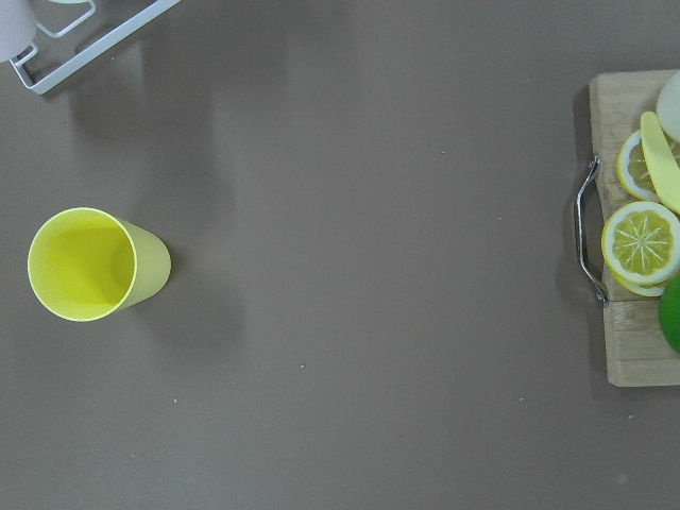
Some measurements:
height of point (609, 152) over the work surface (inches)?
Approximately 0.6 inches.

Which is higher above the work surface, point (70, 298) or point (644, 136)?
Point (70, 298).

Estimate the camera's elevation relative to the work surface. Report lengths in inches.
Approximately 15.6 inches.

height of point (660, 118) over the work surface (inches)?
Approximately 1.1 inches.

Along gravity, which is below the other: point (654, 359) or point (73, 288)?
Point (654, 359).

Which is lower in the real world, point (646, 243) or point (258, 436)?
Point (258, 436).

